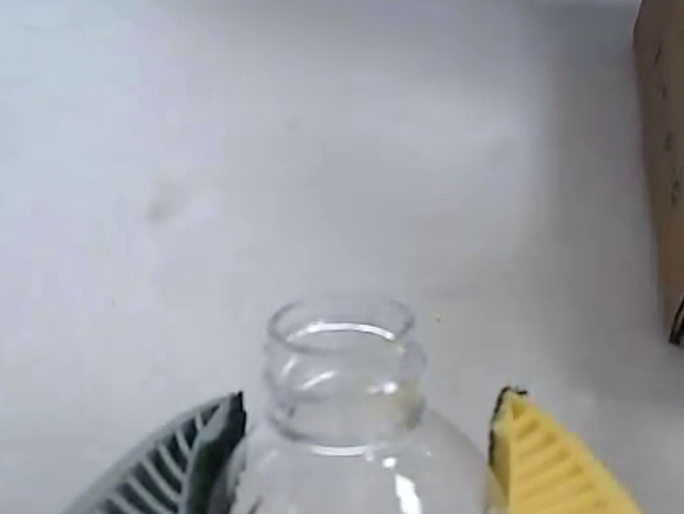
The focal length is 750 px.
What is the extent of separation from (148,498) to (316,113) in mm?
224

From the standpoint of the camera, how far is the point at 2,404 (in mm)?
229

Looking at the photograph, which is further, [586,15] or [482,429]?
[586,15]

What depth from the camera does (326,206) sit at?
27.1 centimetres

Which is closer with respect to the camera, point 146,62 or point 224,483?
point 224,483

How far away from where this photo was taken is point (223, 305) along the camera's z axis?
9.68 inches

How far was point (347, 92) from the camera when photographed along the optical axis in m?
0.311

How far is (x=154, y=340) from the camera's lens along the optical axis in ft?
0.785

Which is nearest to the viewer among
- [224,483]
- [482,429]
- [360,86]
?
[224,483]

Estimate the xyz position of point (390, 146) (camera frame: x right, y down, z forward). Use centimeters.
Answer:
(1.8, -4.2, 29.0)

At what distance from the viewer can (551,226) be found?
0.853 feet

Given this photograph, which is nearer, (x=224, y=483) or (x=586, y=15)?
(x=224, y=483)

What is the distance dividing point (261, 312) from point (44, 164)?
11.5 centimetres

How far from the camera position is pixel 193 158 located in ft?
0.953

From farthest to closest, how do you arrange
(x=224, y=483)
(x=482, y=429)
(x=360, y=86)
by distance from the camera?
1. (x=360, y=86)
2. (x=482, y=429)
3. (x=224, y=483)

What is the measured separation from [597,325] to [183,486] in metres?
0.167

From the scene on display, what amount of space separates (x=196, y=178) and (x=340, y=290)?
7.6cm

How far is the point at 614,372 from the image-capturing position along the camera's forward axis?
0.738ft

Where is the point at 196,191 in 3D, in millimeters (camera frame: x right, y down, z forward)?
(-54, -24, 279)

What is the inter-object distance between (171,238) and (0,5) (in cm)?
18.1

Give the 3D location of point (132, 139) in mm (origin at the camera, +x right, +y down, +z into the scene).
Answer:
(-82, -46, 298)

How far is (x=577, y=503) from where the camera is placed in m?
0.100

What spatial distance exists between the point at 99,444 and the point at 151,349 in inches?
1.35
